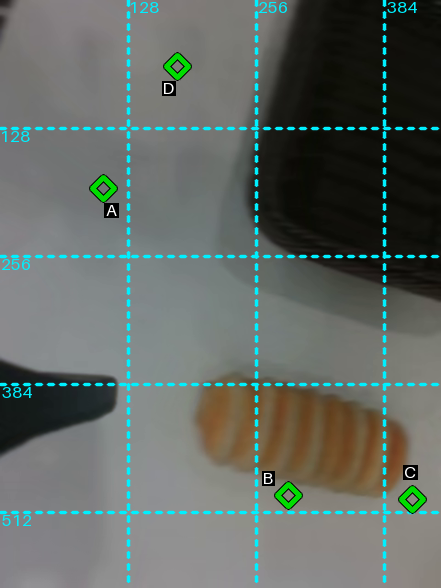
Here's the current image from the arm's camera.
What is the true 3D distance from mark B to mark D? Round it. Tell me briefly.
About 33 centimeters.

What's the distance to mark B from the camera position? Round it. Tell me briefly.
About 40 centimeters.

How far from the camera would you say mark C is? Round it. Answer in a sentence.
I'd say 42 centimeters.

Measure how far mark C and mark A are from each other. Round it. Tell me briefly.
Somewhere around 33 centimeters.

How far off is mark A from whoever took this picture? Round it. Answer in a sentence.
Mark A sits about 41 centimeters away.

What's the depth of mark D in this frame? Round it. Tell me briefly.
Roughly 44 centimeters from the viewpoint.

